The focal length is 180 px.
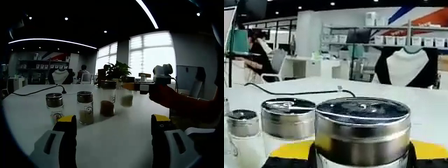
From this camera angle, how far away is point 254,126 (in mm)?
208

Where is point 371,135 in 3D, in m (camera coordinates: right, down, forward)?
(0.015, 0.023, 0.080)

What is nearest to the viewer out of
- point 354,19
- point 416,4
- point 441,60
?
point 441,60

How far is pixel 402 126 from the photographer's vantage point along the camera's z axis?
0.085m

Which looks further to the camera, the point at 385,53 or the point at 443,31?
the point at 443,31

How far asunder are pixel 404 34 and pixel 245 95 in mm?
4931

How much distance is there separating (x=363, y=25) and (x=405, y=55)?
449.5cm

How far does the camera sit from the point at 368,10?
5.276 meters

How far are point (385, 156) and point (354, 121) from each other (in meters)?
0.023

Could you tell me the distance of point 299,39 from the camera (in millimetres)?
5602

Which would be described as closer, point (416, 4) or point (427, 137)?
point (427, 137)

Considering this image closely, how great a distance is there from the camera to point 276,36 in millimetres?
5525

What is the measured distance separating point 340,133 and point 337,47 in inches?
219.67

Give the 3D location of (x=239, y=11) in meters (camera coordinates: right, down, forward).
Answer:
(-1.105, -0.747, 1.743)

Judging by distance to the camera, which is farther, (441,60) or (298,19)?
(298,19)

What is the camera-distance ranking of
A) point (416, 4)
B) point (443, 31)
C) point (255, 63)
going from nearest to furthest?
1. point (255, 63)
2. point (443, 31)
3. point (416, 4)

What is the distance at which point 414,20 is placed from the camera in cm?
467.1

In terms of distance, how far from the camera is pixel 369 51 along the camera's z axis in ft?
17.584

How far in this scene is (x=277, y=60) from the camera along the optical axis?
101.15 inches

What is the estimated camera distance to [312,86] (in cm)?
90.5

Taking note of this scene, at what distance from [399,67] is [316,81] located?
0.553 m

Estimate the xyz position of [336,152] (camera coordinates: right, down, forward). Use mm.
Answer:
(-1, 33, 86)

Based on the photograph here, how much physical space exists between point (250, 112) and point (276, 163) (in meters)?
0.166
